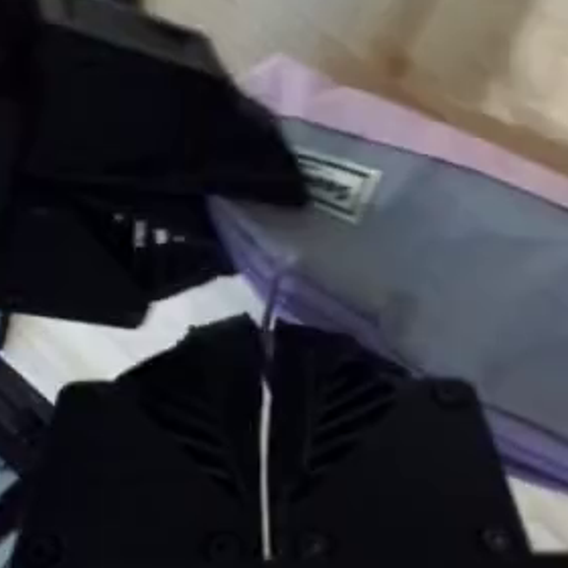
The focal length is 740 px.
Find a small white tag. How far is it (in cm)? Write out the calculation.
Location: (341, 183)
Edges: (325, 210), (339, 162)
Apparent size = √((339 - 325)² + (210 - 162)²) = 50 px
Actual size ≈ 1.8 cm
Depth = focal length × actual size / apparent size = 740 × 1.8 / 50 = 26.6 cm
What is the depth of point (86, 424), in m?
0.14
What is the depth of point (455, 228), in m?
0.24
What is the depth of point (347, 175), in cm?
25.1
